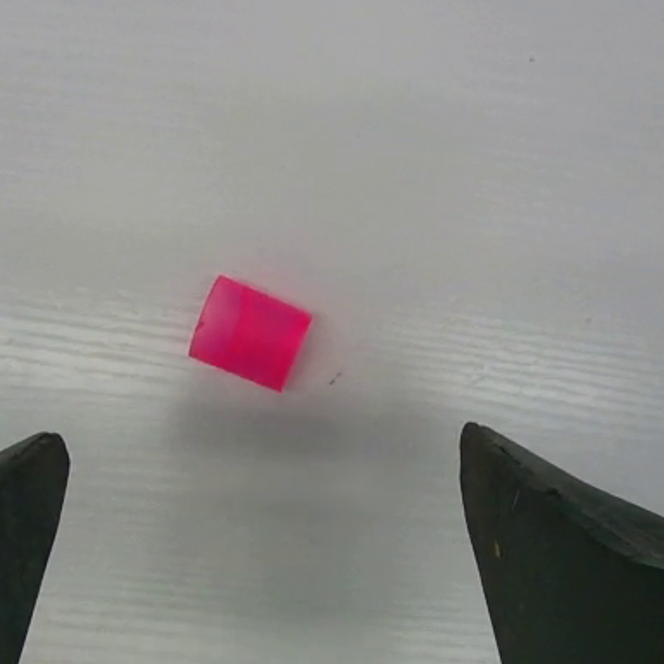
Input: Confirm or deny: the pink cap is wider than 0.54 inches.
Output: Yes
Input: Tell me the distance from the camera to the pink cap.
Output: 7.7 inches
